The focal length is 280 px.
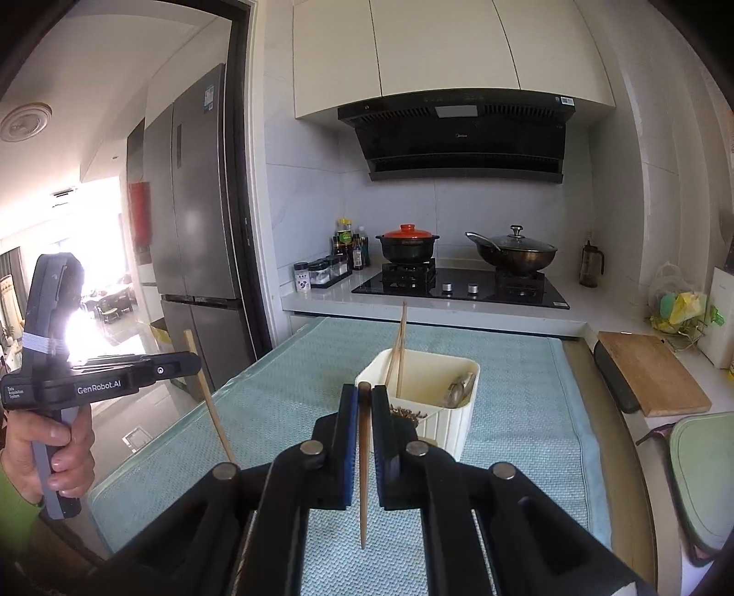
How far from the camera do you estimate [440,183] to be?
3.853 ft

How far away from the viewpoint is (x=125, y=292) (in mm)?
3456

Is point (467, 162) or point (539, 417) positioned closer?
point (539, 417)

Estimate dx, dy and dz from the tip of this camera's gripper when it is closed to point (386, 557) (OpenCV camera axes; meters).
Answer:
(0.027, 0.244, 0.110)

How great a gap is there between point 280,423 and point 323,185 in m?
1.090

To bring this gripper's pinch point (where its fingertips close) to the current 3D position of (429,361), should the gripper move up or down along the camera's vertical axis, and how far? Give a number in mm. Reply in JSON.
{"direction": "down", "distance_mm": 34}

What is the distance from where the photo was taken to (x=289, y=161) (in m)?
0.961

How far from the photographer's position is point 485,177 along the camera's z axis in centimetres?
101.8

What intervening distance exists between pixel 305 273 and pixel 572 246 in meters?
1.191

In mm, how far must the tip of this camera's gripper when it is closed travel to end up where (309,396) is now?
461

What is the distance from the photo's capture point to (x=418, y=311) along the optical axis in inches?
32.34

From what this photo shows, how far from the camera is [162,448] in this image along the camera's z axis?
39.3cm

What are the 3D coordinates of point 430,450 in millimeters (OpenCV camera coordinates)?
(19, 38, 73)

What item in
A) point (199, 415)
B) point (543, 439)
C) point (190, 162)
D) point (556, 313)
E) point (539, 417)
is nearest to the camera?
point (543, 439)

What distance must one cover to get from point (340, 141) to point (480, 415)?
1.411 metres

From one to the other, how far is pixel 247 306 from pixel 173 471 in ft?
2.458

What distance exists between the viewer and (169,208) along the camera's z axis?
1093mm

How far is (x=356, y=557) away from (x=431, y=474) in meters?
0.301

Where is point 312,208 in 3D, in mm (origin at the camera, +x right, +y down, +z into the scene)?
(-218, -476, 1153)

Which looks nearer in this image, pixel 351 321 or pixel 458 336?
pixel 458 336

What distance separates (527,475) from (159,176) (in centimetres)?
180.3

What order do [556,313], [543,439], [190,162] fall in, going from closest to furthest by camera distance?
1. [543,439]
2. [556,313]
3. [190,162]

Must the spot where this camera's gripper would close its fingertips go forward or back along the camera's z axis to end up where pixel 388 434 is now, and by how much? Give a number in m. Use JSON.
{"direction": "back", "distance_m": 0.048}

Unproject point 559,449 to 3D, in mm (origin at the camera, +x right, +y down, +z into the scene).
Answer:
(320, 215, 337)

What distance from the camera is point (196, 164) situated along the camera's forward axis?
2.995ft

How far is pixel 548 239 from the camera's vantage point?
3.444 ft
